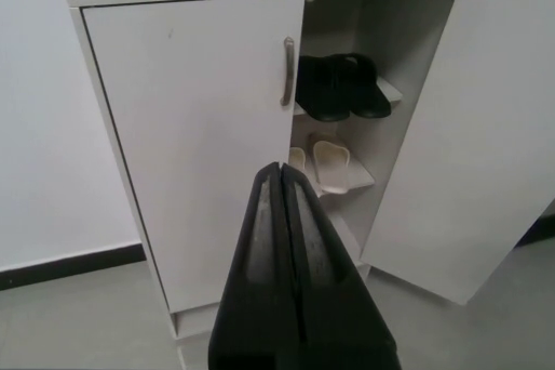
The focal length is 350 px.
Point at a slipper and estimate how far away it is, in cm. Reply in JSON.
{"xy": [330, 154], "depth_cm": 72.6}
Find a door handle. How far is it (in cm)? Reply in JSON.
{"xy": [287, 40], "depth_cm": 38.6}
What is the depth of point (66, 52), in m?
0.562
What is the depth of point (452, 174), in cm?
56.3
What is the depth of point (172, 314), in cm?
71.4
